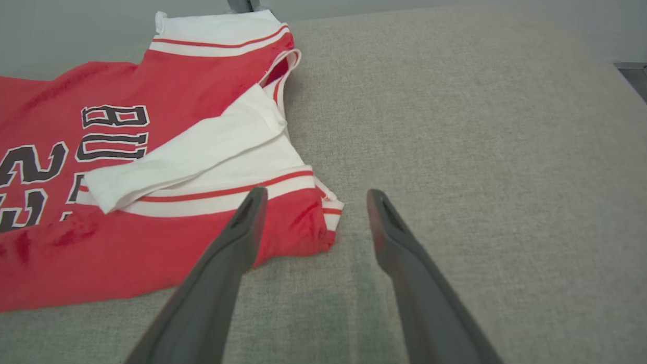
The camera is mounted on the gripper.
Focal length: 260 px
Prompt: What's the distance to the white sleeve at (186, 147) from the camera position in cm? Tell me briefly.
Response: That's 17.0cm.

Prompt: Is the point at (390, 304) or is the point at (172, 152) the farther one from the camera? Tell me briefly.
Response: My answer is the point at (172, 152).

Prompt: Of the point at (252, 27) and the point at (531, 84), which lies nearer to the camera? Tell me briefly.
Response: Pretty sure it's the point at (531, 84).

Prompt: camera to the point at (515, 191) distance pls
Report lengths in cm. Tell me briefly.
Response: Maybe 16.5cm.

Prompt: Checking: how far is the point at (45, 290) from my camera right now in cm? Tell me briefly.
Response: Close to 14.7cm.

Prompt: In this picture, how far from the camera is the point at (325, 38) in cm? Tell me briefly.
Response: Roughly 26.0cm.

